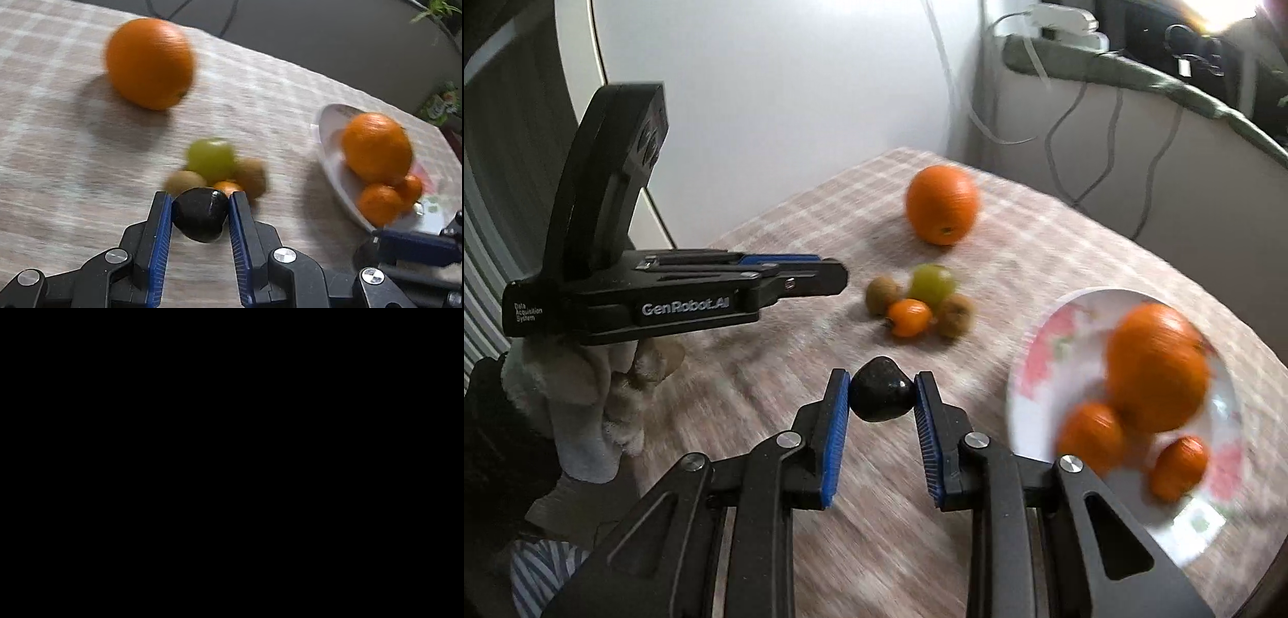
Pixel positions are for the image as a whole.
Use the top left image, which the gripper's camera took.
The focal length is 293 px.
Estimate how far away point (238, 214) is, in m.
0.103
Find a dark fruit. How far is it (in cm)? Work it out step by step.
Location: (200, 214)
Opposite edges: (191, 239), (208, 186)
Size in the image = √((208 − 191)² + (239 − 186)²) = 56 px
Real size ≈ 2.3 cm
Depth = focal length × real size ÷ size in the image = 293 × 2.3 ÷ 56 = 12.0 cm
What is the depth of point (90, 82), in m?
0.220
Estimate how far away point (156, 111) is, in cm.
22.5
